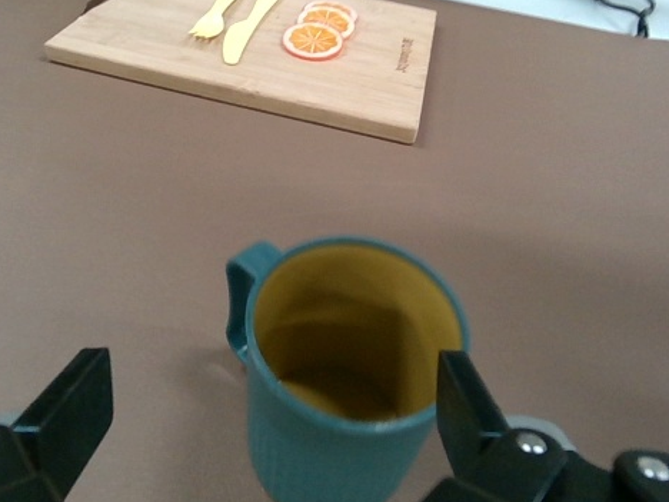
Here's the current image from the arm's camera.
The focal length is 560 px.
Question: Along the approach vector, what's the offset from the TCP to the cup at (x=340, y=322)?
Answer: 9.1 cm

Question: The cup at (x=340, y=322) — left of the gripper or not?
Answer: No

